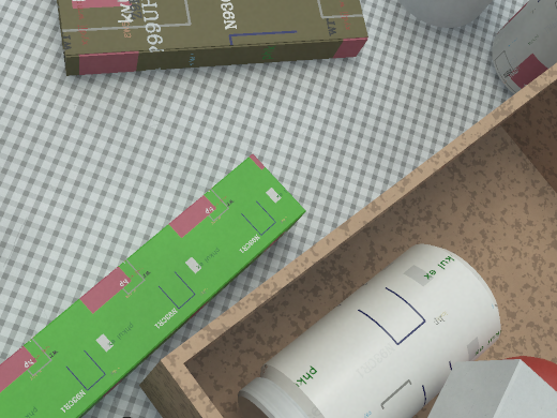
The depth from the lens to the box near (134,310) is 401 millimeters.
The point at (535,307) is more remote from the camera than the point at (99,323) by 103 millimeters.
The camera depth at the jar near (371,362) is 388 millimeters.
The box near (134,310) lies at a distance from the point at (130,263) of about 25 millimeters.
